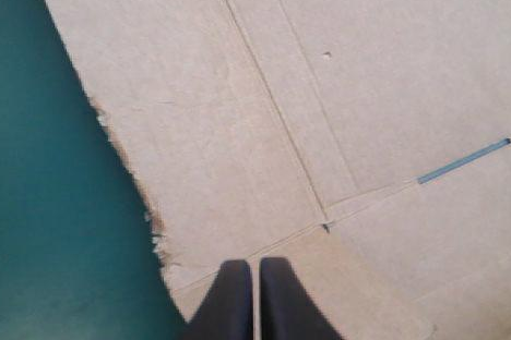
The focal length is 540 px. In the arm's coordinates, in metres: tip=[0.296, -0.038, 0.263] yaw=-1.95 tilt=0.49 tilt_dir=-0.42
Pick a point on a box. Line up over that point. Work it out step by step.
Box: at (363, 65)
Going straight down, the gripper lands at: (246, 252)
Gap right in the picture ≈ 0.073 m
Gap up in the picture ≈ 0.109 m
Picture right, in the arm's axes = (cos(yaw), sin(yaw)) = (cos(-1.95), sin(-1.95)) = (-0.370, -0.929)
Picture up, in the arm's axes = (-sin(yaw), cos(yaw)) = (0.929, -0.370)
Move = gap right * picture right + gap up * picture up = 0.073 * (-0.370, -0.929) + 0.109 * (0.929, -0.370) = (0.074, -0.108) m
New position = tip + move = (0.296, -0.038) + (0.074, -0.108) = (0.370, -0.146) m
Distance to move = sqrt(0.074^2 + (-0.108)^2) = 0.131 m
Lined up before the move (within 0.02 m)? 0.131 >= 0.02, so no
